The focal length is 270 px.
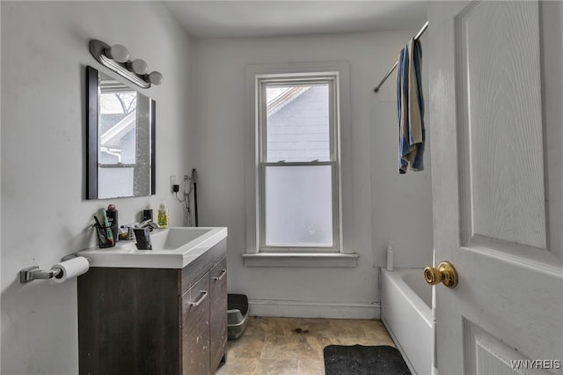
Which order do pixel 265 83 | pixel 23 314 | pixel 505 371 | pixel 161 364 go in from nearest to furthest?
pixel 505 371, pixel 23 314, pixel 161 364, pixel 265 83

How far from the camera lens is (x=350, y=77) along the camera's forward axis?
7.58 ft

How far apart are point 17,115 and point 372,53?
236cm

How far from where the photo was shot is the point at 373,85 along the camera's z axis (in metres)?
2.30

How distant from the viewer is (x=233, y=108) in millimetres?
2387

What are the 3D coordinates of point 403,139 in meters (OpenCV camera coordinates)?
(0.65, -0.26, 1.44)

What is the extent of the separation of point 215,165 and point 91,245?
128 cm

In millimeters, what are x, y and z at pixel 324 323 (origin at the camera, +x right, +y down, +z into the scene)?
(347, 1105, 2186)

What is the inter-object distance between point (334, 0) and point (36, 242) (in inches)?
86.7

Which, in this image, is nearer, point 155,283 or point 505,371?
point 505,371

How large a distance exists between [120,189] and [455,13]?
1.55 m

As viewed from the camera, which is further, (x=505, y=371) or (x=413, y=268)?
(x=413, y=268)

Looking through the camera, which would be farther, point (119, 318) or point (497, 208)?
point (119, 318)

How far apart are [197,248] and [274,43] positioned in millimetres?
1937

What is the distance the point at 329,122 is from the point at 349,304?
1569 millimetres

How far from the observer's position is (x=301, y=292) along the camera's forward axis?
7.59ft

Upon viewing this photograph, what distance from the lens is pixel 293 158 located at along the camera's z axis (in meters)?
2.42

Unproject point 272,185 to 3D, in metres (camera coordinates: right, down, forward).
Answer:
(-0.08, -0.02, 2.43)

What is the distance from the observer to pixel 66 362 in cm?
108

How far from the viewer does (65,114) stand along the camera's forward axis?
3.58ft

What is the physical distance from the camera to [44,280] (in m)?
1.00

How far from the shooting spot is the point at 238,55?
2.39 m

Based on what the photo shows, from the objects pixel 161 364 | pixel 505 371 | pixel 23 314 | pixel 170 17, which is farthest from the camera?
pixel 170 17
